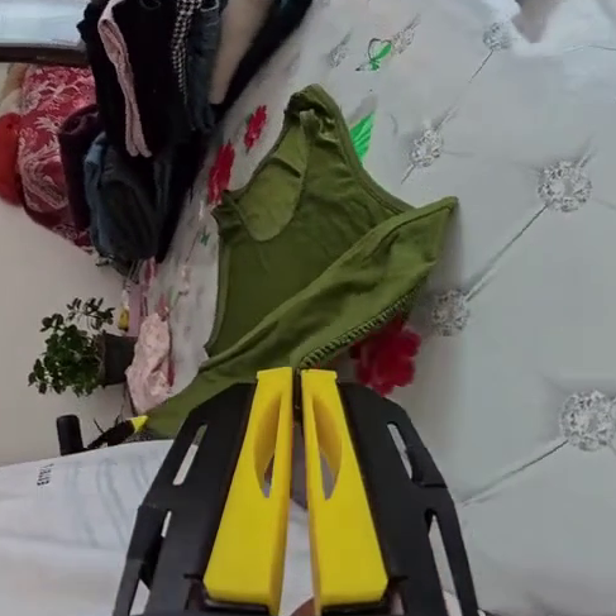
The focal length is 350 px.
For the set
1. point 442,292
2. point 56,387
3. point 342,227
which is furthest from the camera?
point 56,387

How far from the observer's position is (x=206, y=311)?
0.81 metres

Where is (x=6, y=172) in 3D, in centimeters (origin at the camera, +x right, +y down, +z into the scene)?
(-161.6, -84.5, 148.6)

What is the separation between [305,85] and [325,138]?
20.0cm

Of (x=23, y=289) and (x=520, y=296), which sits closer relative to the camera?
(x=520, y=296)

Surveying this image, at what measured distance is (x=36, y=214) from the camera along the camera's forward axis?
172.1cm

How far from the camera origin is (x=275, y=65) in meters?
0.64

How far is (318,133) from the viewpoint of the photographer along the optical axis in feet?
1.41

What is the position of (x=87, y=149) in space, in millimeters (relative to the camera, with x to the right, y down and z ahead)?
(-606, -480, 861)

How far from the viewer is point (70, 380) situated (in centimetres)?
132.7

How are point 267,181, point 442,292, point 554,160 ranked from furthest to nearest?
point 267,181 > point 442,292 > point 554,160

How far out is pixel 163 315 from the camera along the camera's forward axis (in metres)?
1.17

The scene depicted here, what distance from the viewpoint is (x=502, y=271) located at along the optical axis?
0.26m

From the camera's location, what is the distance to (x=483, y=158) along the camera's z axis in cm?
27.4

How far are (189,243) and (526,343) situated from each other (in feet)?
3.05

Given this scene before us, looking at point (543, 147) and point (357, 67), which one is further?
point (357, 67)

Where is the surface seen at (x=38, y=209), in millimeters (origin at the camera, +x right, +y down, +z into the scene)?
(-1521, -645, 1681)

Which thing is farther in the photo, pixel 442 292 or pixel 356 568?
pixel 442 292

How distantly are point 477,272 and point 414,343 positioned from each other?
0.09 m

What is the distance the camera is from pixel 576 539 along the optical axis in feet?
0.55

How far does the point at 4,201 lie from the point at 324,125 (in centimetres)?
224.0

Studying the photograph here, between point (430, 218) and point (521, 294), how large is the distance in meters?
0.10

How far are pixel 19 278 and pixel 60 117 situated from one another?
938mm
